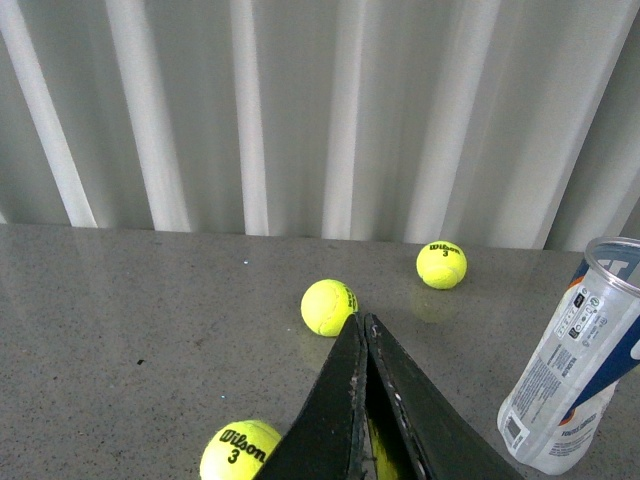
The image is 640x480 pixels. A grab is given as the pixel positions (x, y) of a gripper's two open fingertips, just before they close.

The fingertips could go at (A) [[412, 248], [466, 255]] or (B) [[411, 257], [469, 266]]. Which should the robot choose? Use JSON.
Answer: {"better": "B", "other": "misses"}

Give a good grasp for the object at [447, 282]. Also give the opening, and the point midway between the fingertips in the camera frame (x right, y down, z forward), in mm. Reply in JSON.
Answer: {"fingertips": [[410, 262], [471, 271]], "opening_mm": 86, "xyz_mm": [174, 30, 572]}

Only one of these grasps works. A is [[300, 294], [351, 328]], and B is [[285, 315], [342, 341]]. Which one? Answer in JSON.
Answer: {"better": "A", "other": "misses"}

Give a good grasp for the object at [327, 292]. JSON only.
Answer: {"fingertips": [[293, 305], [365, 312]]}

